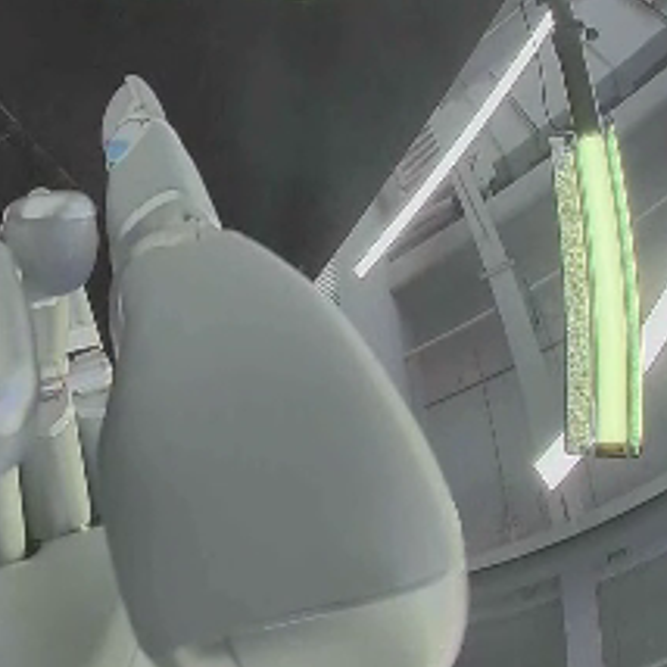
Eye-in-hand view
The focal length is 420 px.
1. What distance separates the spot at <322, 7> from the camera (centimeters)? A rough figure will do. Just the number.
105
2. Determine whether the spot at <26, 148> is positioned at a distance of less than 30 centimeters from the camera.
no
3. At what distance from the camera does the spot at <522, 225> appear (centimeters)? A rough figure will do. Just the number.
297
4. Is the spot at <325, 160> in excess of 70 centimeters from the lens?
yes
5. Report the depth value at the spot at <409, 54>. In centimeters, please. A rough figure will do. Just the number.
124
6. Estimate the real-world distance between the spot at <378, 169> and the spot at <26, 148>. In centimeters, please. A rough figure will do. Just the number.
106
